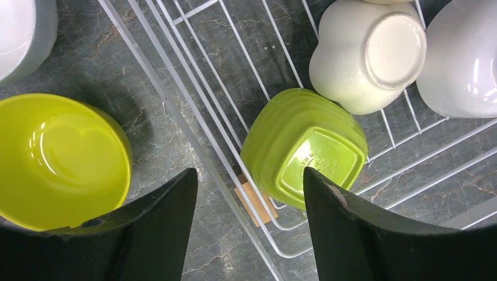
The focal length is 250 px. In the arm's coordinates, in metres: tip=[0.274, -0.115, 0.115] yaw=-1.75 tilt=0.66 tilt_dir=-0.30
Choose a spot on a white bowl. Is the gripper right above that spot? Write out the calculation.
White bowl: pixel (370, 52)
Going straight down, the gripper lands at: (242, 143)
Error right in the picture: about 0.090 m
Error up in the picture: about 0.071 m
Picture right, in the arm's axes = (cos(yaw), sin(yaw)) = (cos(-1.75), sin(-1.75)) = (-0.178, -0.984)
Picture up, in the arm's axes = (-sin(yaw), cos(yaw)) = (0.984, -0.178)
Move = error right * picture right + error up * picture up = 0.090 * (-0.178, -0.984) + 0.071 * (0.984, -0.178) = (0.054, -0.101) m
New position = tip + move = (0.274, -0.115) + (0.054, -0.101) = (0.328, -0.216) m
Length of the move = sqrt(0.054^2 + (-0.101)^2) = 0.115 m
Lined up (within 0.02 m)? 0.115 >= 0.02, so no
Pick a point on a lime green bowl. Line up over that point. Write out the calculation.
Lime green bowl: pixel (306, 134)
Going straight down, the gripper lands at: (242, 143)
Error right in the picture: about 0.043 m
Error up in the picture: about 0.016 m
Picture right, in the arm's axes = (cos(yaw), sin(yaw)) = (cos(-1.75), sin(-1.75)) = (-0.178, -0.984)
Picture up, in the arm's axes = (-sin(yaw), cos(yaw)) = (0.984, -0.178)
Move = error right * picture right + error up * picture up = 0.043 * (-0.178, -0.984) + 0.016 * (0.984, -0.178) = (0.008, -0.045) m
New position = tip + move = (0.274, -0.115) + (0.008, -0.045) = (0.282, -0.160) m
Length of the move = sqrt(0.008^2 + (-0.045)^2) = 0.046 m
Already lined up (within 0.02 m)? 0.046 >= 0.02, so no
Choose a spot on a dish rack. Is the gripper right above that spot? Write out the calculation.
Dish rack: pixel (485, 210)
Going straight down, the gripper lands at: (242, 143)
Error right in the picture: about 0.304 m
Error up in the picture: about -0.107 m
Picture right, in the arm's axes = (cos(yaw), sin(yaw)) = (cos(-1.75), sin(-1.75)) = (-0.178, -0.984)
Picture up, in the arm's axes = (-sin(yaw), cos(yaw)) = (0.984, -0.178)
Move = error right * picture right + error up * picture up = 0.304 * (-0.178, -0.984) + (-0.107) * (0.984, -0.178) = (-0.159, -0.280) m
New position = tip + move = (0.274, -0.115) + (-0.159, -0.280) = (0.115, -0.395) m
Length of the move = sqrt((-0.159)^2 + (-0.280)^2) = 0.322 m
Lined up (within 0.02 m)? 0.322 >= 0.02, so no
